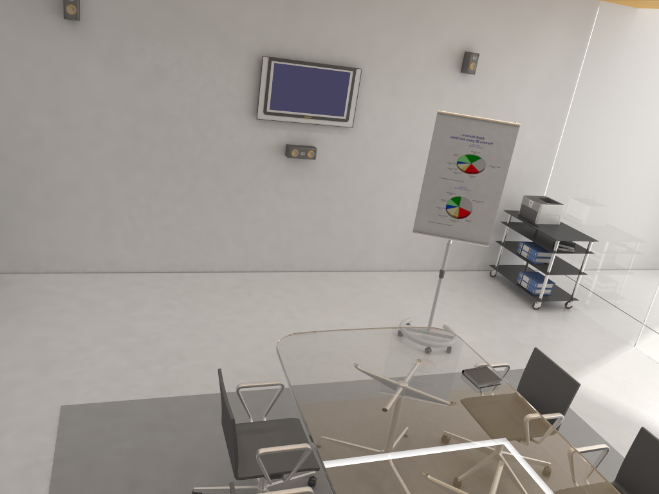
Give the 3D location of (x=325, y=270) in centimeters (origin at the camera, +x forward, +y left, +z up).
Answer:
(651, 5, -27)

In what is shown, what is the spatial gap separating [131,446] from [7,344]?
156 centimetres

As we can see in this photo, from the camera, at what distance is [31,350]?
432 cm

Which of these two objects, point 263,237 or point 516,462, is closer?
point 516,462

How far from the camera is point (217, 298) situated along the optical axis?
5528 millimetres

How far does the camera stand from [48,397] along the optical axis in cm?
386

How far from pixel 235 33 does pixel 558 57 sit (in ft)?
11.9

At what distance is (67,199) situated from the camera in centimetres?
532

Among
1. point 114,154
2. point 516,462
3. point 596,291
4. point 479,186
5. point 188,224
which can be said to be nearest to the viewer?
point 516,462

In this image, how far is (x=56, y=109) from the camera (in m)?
5.00

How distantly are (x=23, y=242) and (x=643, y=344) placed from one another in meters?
6.12

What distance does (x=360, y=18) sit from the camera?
5.54 meters

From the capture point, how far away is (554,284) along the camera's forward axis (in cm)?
679

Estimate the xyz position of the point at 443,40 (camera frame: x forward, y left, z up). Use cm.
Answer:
(590, -118, 213)

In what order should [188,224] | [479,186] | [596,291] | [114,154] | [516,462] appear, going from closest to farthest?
[516,462], [479,186], [114,154], [188,224], [596,291]

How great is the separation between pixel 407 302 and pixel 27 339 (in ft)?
11.7

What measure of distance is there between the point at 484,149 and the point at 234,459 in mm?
3133

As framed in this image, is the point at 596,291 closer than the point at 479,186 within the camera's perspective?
No

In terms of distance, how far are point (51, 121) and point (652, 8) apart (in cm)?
584

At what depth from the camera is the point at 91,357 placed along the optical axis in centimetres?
435

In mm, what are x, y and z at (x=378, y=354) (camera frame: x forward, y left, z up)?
(3596, -306, -675)

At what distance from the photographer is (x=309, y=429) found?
2.83 metres

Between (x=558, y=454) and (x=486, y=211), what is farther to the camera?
(x=486, y=211)
